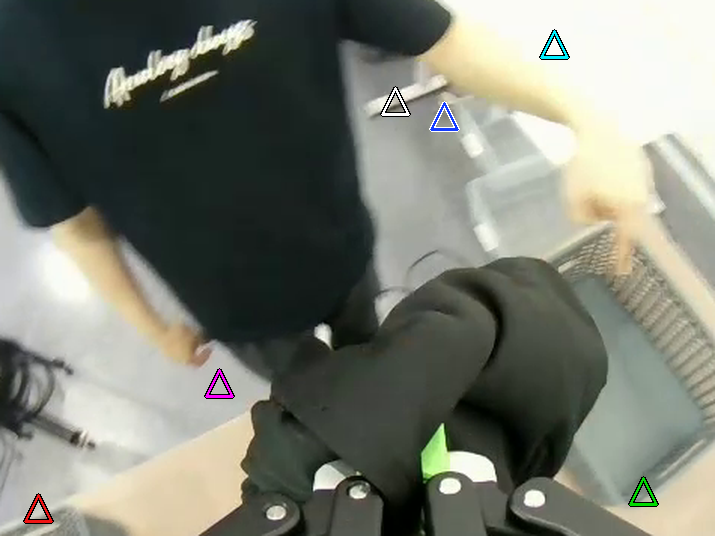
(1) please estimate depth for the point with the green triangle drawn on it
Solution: 0.52 m
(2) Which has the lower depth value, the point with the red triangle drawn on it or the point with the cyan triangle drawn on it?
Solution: the point with the cyan triangle drawn on it
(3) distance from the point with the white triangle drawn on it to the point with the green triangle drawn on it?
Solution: 1.84 m
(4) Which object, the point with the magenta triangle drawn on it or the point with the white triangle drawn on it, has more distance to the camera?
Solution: the point with the white triangle drawn on it
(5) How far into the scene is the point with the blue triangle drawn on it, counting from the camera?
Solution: 2.07 m
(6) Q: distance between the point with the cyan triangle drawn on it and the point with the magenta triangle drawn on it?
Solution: 1.37 m
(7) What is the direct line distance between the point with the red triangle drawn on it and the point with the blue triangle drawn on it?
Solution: 2.11 m
